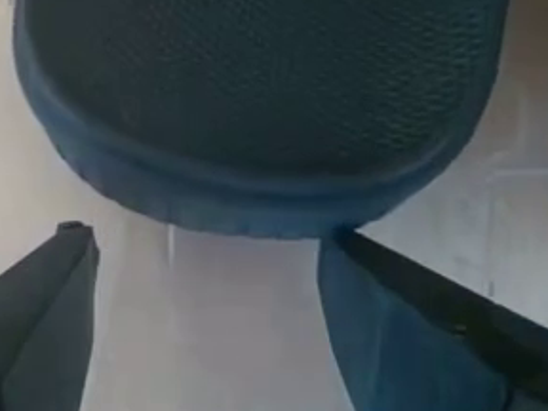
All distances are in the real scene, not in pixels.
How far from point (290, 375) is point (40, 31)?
3.15 inches

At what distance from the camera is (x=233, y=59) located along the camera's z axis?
98mm

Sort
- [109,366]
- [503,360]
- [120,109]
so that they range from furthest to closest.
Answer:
1. [109,366]
2. [120,109]
3. [503,360]

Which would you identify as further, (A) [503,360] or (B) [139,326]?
(B) [139,326]

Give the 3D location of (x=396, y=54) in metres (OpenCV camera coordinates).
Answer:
(0.019, -0.024, 0.102)

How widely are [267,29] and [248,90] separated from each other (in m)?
0.01

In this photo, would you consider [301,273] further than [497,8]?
Yes

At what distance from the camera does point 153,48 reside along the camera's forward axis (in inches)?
3.81

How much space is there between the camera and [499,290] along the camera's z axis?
0.443ft

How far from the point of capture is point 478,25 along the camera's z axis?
105mm

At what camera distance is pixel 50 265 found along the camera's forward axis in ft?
0.27

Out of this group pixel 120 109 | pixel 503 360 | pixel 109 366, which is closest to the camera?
pixel 503 360

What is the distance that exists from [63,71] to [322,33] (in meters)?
0.04

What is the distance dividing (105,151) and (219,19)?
1.11 inches

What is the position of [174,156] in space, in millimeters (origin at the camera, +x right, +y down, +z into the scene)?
(-15, -7, 94)

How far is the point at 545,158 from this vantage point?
14.1 centimetres

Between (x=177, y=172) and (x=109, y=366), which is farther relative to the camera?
(x=109, y=366)

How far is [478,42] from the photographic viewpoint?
10.4 centimetres

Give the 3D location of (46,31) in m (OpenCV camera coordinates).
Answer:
(-0.037, -0.028, 0.095)

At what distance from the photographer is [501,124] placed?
5.57 inches

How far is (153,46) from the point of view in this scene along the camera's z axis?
0.317 ft

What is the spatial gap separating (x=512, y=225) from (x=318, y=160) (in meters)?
0.06
